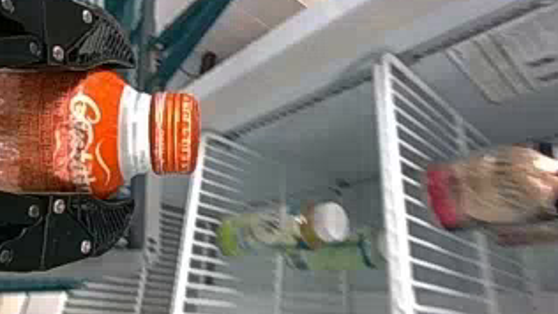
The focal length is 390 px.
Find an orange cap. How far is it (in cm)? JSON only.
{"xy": [173, 112], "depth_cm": 16.6}
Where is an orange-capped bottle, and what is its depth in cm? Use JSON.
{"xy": [43, 131], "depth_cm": 14.2}
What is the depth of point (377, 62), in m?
0.37
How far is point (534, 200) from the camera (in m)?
0.27
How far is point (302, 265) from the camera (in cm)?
56.8
